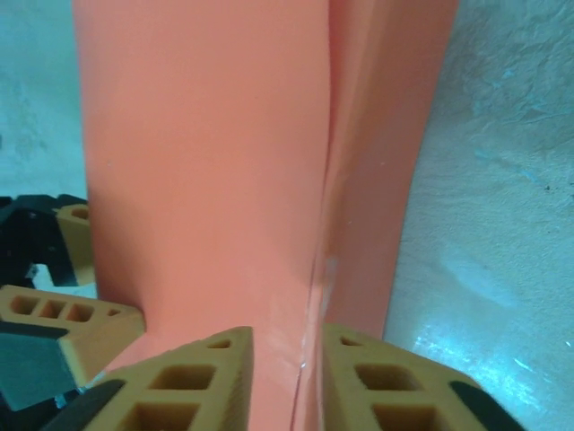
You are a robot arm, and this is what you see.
Can you tell me whether the spot at column 458, row 310 or the spot at column 487, row 87 is closer to the camera?

the spot at column 487, row 87

Need the closer of the spot at column 53, row 261 and the spot at column 346, row 132 to the camera.

the spot at column 346, row 132

i need the depth for the spot at column 152, row 238
(Unit: centimeters)

about 16.1 centimeters

How distant is the spot at column 458, row 310 from the spot at column 346, row 132? (Unit: centimeters)

about 10.4 centimeters

